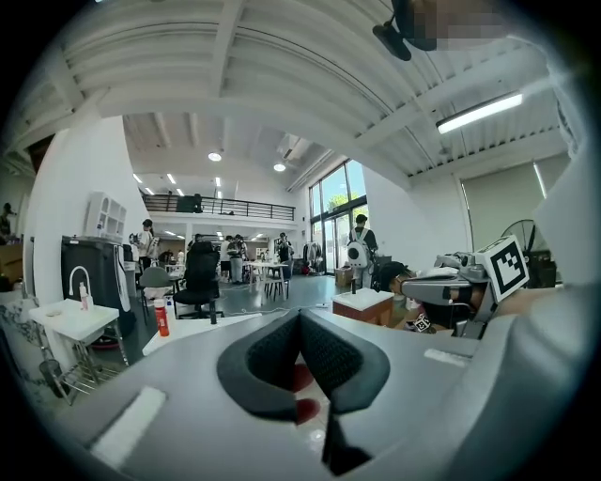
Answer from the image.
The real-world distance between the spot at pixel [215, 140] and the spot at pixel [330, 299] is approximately 7.4 metres.
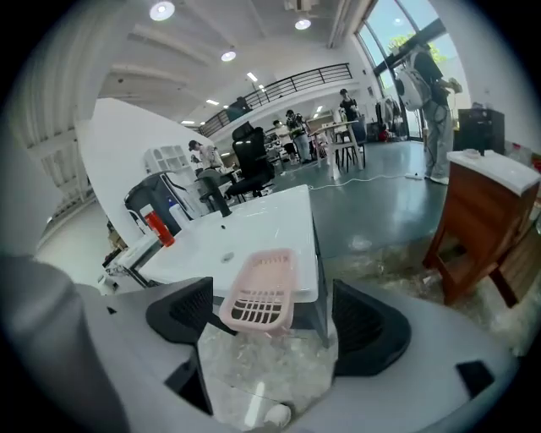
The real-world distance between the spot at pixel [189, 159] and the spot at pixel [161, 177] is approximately 2.2 metres.
